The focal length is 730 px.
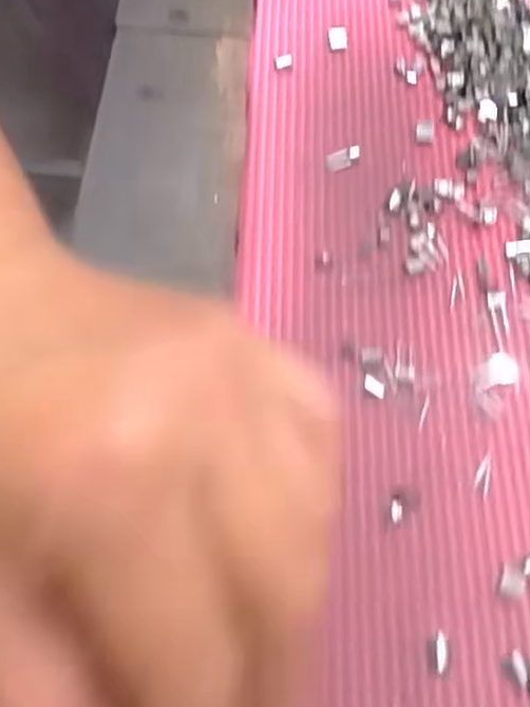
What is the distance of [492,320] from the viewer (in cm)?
23.7

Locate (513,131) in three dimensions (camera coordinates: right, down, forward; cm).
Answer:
(9.3, -8.4, 25.8)

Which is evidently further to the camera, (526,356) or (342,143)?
(342,143)

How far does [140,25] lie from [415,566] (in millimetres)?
232

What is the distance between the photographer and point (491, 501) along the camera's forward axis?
222 mm

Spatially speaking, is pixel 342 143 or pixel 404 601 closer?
pixel 404 601

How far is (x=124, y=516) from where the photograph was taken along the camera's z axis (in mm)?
130

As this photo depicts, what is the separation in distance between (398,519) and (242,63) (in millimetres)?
184

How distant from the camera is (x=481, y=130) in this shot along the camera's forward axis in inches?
10.22

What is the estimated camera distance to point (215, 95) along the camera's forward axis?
11.11 inches

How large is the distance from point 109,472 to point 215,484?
20mm

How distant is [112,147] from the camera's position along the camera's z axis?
26.9 centimetres

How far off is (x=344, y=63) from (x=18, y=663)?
0.722 ft

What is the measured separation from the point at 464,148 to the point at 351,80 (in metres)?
0.052

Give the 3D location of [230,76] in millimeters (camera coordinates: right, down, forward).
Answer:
(-14, -116, 284)

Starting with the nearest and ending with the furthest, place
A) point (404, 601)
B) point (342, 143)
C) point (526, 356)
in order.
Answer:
point (404, 601) < point (526, 356) < point (342, 143)

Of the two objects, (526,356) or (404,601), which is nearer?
(404,601)

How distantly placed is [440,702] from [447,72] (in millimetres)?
204

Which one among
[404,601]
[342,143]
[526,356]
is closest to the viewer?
[404,601]

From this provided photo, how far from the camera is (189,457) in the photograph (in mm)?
136

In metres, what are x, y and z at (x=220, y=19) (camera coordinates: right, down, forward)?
(-0.020, -0.148, 0.295)

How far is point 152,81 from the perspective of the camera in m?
0.283

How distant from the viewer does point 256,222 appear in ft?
0.814
